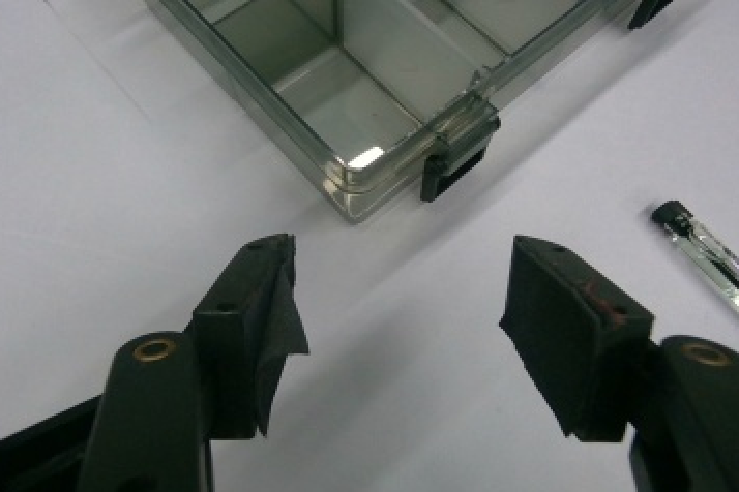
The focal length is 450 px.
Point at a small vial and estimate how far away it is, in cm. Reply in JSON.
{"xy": [723, 267], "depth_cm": 15.2}
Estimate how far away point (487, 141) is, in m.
0.14
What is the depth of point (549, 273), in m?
0.08
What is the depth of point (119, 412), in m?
0.06
